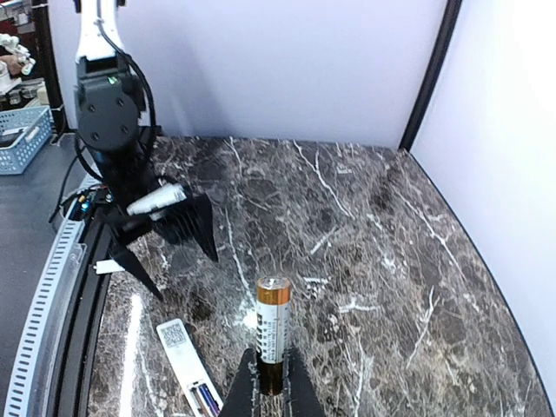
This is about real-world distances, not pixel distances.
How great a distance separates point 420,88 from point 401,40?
16.2 centimetres

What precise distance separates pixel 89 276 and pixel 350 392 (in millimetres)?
410

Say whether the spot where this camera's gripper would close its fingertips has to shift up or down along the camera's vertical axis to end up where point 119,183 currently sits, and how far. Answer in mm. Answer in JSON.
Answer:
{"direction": "up", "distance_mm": 79}

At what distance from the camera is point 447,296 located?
1.461ft

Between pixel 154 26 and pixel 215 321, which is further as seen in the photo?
pixel 154 26

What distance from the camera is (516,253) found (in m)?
0.451

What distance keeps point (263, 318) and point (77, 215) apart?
1.738ft

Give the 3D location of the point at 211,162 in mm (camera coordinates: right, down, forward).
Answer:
(-129, -102, 642)

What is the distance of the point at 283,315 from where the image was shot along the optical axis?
85mm

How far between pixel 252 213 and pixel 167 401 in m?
0.348

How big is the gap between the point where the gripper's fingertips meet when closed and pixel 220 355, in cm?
29.2

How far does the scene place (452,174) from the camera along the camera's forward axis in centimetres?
66.2

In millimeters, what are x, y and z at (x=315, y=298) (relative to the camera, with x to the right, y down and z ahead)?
(68, 132, 425)

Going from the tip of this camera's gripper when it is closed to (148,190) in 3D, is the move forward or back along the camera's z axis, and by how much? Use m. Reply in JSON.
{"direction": "forward", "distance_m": 0.204}

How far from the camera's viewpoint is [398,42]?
2.112ft

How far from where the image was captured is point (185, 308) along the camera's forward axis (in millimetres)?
388

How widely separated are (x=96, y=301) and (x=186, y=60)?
55.6 centimetres

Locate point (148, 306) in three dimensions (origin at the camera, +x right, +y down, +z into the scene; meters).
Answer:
(-0.171, 0.136, 0.380)

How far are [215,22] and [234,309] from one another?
0.598 m

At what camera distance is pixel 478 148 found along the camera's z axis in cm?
56.7

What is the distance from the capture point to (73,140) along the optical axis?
653 mm

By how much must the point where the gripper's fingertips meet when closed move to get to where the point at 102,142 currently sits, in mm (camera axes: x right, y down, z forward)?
(-142, -108, 126)

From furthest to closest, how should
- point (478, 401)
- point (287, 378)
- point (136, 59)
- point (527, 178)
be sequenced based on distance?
point (136, 59) → point (527, 178) → point (478, 401) → point (287, 378)

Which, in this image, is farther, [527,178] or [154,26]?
[154,26]

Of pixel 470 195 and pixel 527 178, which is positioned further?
pixel 470 195

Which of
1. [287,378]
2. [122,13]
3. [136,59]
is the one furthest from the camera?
[136,59]

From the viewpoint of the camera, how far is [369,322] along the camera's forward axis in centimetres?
40.3
